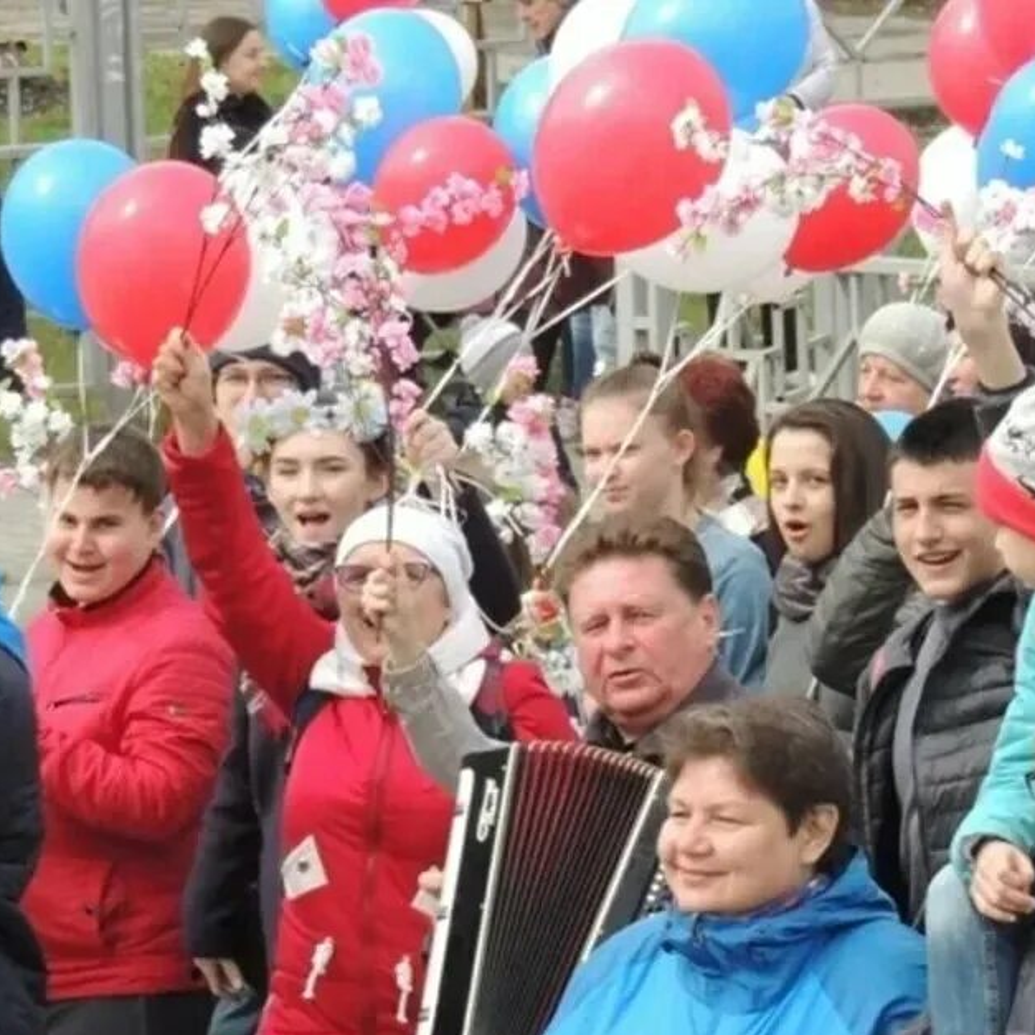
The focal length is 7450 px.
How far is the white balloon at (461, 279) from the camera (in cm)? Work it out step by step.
Endpoints: (403, 297), (528, 228)
Real span ~ 30.4 cm
Span in the image = sqrt((528 - 403)**2 + (297 - 228)**2) = 143 px
Depth = focal length * real span / span in the image = 7450 * 30.4 / 143 = 1583.8 cm
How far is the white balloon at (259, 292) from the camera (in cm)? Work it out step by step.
Endpoints: (269, 249), (232, 351)
Real span ~ 19.9 cm
Span in the image = sqrt((269 - 232)**2 + (351 - 249)**2) = 109 px
Depth = focal length * real span / span in the image = 7450 * 19.9 / 109 = 1360.1 cm
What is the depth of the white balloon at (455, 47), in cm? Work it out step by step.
Endpoints: (417, 8), (467, 102)
Real span ~ 26.2 cm
Span in the image = sqrt((467 - 417)**2 + (102 - 8)**2) = 106 px
Depth = focal length * real span / span in the image = 7450 * 26.2 / 106 = 1841.4 cm
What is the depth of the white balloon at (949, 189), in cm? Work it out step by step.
Endpoints: (950, 126), (936, 252)
Real span ~ 27.7 cm
Span in the image = sqrt((950 - 936)**2 + (252 - 126)**2) = 127 px
Depth = focal length * real span / span in the image = 7450 * 27.7 / 127 = 1624.9 cm
